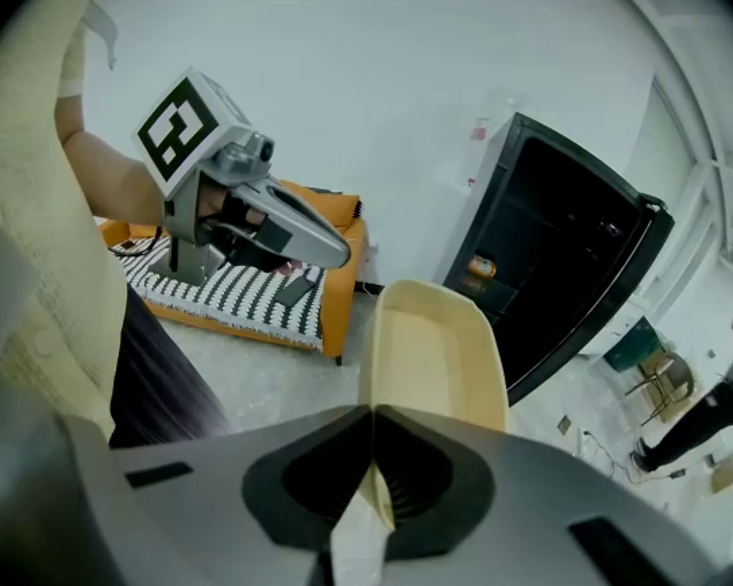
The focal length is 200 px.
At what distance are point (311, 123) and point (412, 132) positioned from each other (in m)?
0.477

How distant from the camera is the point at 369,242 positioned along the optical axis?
1.190 metres

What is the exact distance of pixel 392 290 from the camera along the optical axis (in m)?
0.166

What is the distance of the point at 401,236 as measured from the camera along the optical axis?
1.133 m

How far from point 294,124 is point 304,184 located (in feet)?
1.004

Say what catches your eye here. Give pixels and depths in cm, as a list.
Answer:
- container (432, 347): 18.4 cm

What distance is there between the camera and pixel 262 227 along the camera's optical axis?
0.131 m

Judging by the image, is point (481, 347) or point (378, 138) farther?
point (378, 138)

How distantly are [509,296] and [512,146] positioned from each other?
23.77 inches

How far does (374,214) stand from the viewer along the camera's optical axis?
42.26 inches

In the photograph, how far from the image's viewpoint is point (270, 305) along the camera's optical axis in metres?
0.706

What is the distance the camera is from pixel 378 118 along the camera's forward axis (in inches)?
30.09

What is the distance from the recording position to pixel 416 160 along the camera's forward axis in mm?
861

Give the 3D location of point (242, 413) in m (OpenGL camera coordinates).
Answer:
(-0.532, -0.505, -0.702)

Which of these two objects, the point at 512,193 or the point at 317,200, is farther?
the point at 317,200

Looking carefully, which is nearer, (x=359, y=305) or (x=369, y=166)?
(x=369, y=166)

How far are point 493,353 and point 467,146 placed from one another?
1.010m

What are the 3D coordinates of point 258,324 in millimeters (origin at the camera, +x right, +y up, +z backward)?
(-389, -111, -677)
